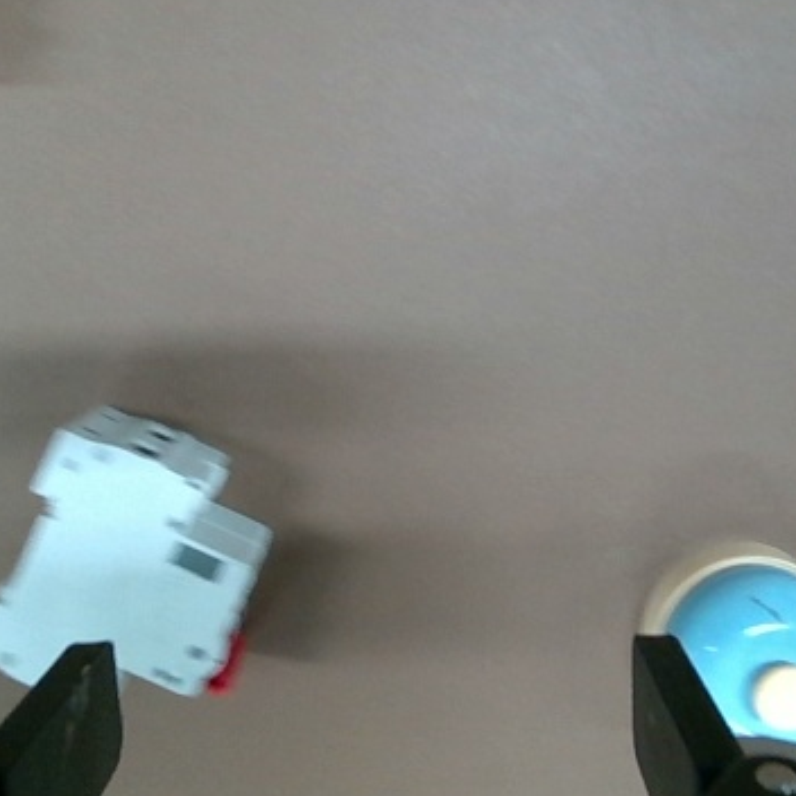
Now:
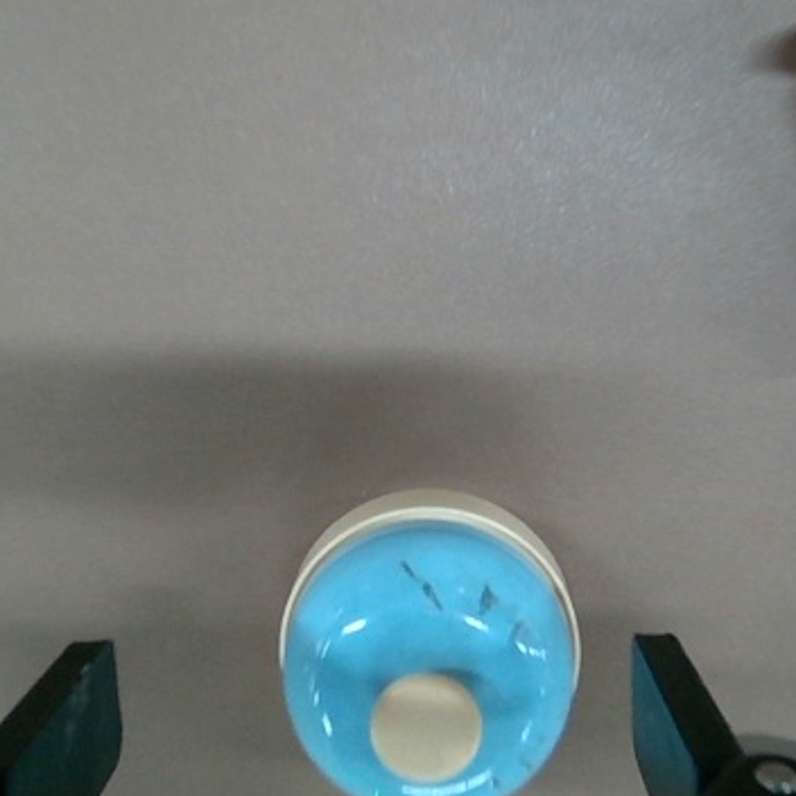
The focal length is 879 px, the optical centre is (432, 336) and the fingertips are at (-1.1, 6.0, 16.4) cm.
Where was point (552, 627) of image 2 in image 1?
out of view
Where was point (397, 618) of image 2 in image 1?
[757, 631]
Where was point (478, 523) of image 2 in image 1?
[781, 564]
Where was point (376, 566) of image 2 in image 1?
[734, 599]
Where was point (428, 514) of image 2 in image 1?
[750, 560]
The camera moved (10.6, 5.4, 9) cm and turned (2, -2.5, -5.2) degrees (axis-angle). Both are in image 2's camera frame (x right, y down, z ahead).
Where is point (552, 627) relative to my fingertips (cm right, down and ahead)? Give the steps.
In image 1: out of view, so can't triangulate
Depth by eye ≈ 16.8 cm
Right of the camera = (x − centre x) × depth / focal length = (552 − 432) × 16.8 / 879 = 2.3 cm
Down from the camera = (y − centre y) × depth / focal length = (627 − 336) × 16.8 / 879 = 5.6 cm
Offset = (right, down, depth) − fingertips = (2.3, 5.6, 16.8) − (-1.1, 6.0, 16.4) = (3.4, -0.4, 0.4) cm
Between the fingers? maybe
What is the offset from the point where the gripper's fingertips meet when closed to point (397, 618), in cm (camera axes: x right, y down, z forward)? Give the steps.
In image 1: (757, 631)
Lens distortion: small
Corrected for the turn = (757, 631) rotated by (-2, 2.5, 5.2) degrees = (775, 702)
Shift in x = 775 − 397 = 378 px
Pixels from centre = 775 − 432 = 343 px
Depth = (focal length × move right − pixels from centre × move ahead) / shift = (879 × 10.6 − 343 × 9) / 378 = (9317.4 − 3087) / 378 = 6230.4 / 378 = 16.5 cm
Right of the camera = (x − centre x) × depth / focal length = (397 − 432) × 16.5 / 879 = -0.7 cm
Down from the camera = (y − centre y) × depth / focal length = (618 − 336) × 16.5 / 879 = 5.3 cm
Offset = (right, down, depth) − fingertips = (-0.7, 5.3, 16.5) − (-1.1, 6.0, 16.4) = (0.4, -0.7, 0.1) cm
Between the fingers? yes
